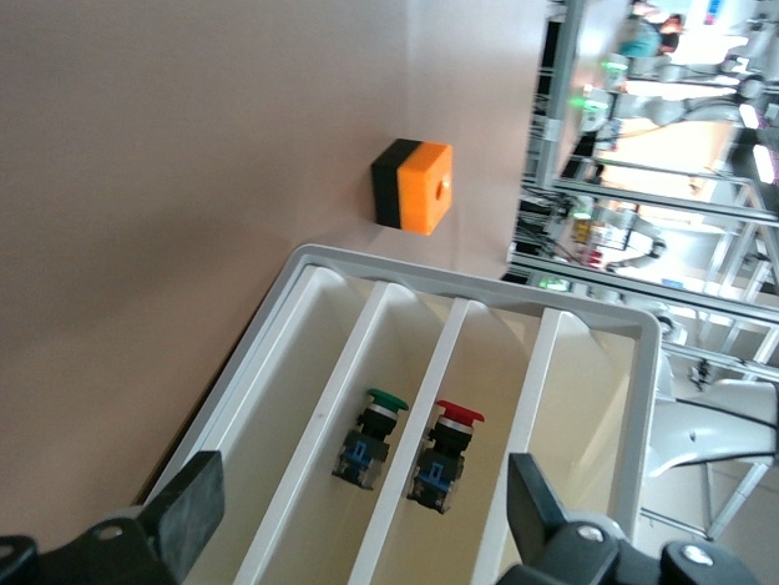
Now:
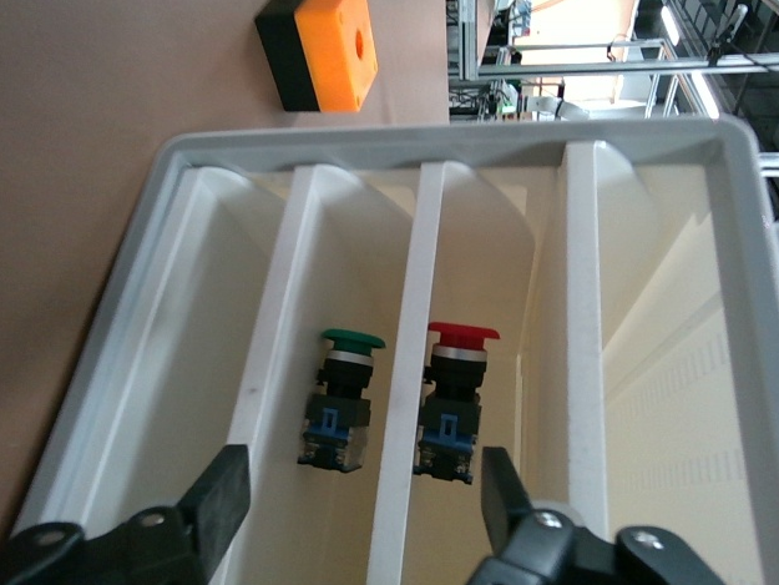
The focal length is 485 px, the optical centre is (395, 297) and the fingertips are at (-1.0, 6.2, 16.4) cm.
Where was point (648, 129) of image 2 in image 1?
[600, 309]
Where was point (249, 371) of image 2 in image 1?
[321, 402]
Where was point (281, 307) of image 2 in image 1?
[349, 367]
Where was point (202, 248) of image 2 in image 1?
[305, 317]
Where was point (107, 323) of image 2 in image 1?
[238, 361]
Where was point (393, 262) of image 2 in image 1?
[427, 353]
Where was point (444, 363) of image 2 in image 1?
[443, 429]
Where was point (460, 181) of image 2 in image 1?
[478, 313]
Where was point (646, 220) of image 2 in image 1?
[600, 364]
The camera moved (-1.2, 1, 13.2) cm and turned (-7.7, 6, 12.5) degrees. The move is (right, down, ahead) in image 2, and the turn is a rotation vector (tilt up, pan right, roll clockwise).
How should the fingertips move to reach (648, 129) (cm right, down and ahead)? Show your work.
Same point in image 1: (600, 309)
Lens distortion: small
Without the rotation = (600, 309) rotated by (7.7, -6, -12.5) degrees = (536, 207)
Shift in x = 536 − 648 = -112 px
Pixels from centre = 536 − 395 = 141 px
Depth = (focal length × move right − pixels from centre × move ahead) ÷ shift = (485 × (-1.2) − 141 × 13.2) ÷ (-112) = (-582 − 1861.2) ÷ (-112) = -2443.2 ÷ (-112) = 21.8 cm
Right of the camera = (x − centre x) × depth ÷ focal length = (648 − 395) × 21.8 ÷ 485 = 11.4 cm
Down from the camera = (y − centre y) × depth ÷ focal length = (129 − 297) × 21.8 ÷ 485 = -7.6 cm
Offset = (right, down, depth) − fingertips = (11.4, -7.6, 21.8) − (-1.0, 6.2, 16.4) = (12.4, -13.8, 5.4) cm
Is that point where the fingertips would close? no
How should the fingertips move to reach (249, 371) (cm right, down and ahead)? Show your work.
Same point in image 1: (321, 402)
Lens distortion: small
Without the rotation = (321, 402) rotated by (7.7, -6, -12.5) degrees = (288, 356)
Shift in x = 288 − 249 = 39 px
Pixels from centre = 288 − 395 = -107 px
Depth = (focal length × move right − pixels from centre × move ahead) ÷ shift = (485 × (-1.2) − (-107) × 13.2) ÷ 39 = (-582 − (-1412.4)) ÷ 39 = 830.4 ÷ 39 = 21.3 cm
Right of the camera = (x − centre x) × depth ÷ focal length = (249 − 395) × 21.3 ÷ 485 = -6.4 cm
Down from the camera = (y − centre y) × depth ÷ focal length = (371 − 297) × 21.3 ÷ 485 = 3.2 cm
Offset = (right, down, depth) − fingertips = (-6.4, 3.2, 21.3) − (-1.0, 6.2, 16.4) = (-5.4, -3.0, 4.9) cm
Is that point where the fingertips would close? no
